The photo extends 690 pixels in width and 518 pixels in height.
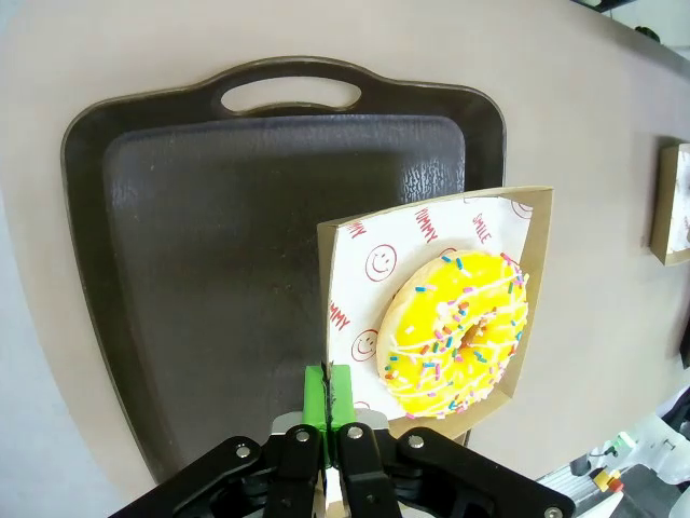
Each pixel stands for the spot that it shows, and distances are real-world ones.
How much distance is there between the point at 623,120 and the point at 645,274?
0.672 ft

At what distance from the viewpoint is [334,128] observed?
24.5 centimetres

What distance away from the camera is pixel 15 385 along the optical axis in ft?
0.792

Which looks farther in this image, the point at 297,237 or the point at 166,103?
the point at 297,237

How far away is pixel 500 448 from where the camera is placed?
0.410 meters

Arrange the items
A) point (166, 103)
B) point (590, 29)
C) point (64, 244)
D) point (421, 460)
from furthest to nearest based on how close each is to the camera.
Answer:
point (590, 29) → point (64, 244) → point (166, 103) → point (421, 460)

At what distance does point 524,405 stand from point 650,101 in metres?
0.380

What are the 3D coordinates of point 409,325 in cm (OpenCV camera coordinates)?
(3.1, 2.6, 16.8)

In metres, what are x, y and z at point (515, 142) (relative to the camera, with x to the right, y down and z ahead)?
(0.144, -0.100, 0.284)

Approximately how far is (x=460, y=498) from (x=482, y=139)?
0.241 metres

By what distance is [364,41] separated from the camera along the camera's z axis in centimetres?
23.3

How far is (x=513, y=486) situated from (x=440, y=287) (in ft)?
0.332

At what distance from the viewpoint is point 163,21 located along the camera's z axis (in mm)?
196

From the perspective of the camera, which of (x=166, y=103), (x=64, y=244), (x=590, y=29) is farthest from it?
(x=590, y=29)

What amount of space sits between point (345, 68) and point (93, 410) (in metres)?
0.320

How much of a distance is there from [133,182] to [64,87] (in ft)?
0.278

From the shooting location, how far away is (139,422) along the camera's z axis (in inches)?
10.43

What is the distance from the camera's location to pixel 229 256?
10.03 inches

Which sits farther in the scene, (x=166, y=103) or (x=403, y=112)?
(x=403, y=112)

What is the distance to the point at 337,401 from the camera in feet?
0.397

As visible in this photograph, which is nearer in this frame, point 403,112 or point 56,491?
point 403,112

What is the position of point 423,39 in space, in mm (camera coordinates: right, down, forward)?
(60, -161, 241)

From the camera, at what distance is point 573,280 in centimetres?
35.0
